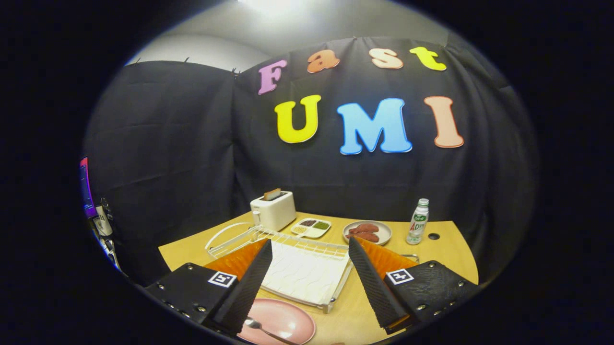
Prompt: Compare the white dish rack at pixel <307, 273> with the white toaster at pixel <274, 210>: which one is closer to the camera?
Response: the white dish rack

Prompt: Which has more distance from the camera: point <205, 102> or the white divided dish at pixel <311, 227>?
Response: point <205, 102>

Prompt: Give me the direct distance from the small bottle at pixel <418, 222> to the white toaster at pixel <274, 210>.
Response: 22.4 inches

